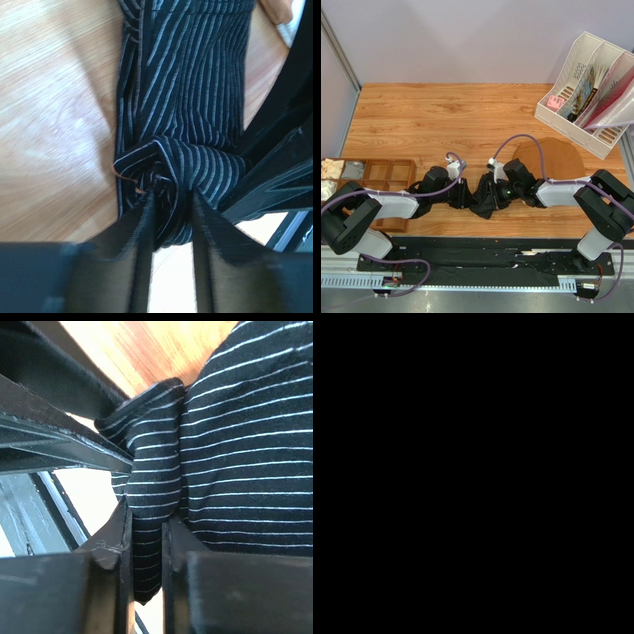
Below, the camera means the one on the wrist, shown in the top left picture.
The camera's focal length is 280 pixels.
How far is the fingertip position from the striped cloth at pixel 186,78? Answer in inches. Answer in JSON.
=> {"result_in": 2.7}
